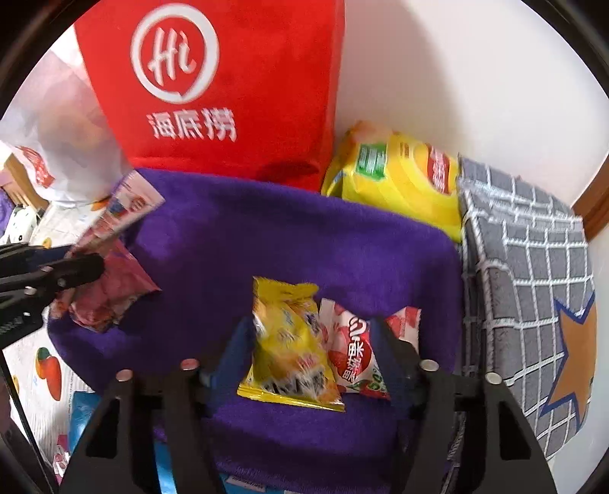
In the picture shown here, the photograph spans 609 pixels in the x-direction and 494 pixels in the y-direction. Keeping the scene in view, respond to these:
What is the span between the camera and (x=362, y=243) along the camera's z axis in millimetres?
186

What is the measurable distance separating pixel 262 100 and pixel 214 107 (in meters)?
0.039

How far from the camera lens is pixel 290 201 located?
0.184 m

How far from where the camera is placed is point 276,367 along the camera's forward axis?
0.109m

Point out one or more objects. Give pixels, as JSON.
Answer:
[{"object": "yellow snack packet", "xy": [291, 350]}]

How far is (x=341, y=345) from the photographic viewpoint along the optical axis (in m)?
0.142

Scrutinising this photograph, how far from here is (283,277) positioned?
0.179m

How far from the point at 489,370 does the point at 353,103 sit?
28.0 cm

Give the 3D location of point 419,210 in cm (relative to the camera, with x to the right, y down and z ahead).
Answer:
(9.5, -4.1, 18.4)

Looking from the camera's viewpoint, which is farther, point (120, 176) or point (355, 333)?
point (120, 176)

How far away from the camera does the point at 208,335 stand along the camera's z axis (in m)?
0.155

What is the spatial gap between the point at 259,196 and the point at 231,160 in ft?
0.129

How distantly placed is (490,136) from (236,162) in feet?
0.974

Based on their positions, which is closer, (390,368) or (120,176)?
(390,368)

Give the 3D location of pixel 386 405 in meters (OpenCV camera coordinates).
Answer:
(0.053, 0.100, 0.131)

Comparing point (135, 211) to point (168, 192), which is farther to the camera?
point (168, 192)

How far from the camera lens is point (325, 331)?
148 millimetres

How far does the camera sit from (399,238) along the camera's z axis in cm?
17.7
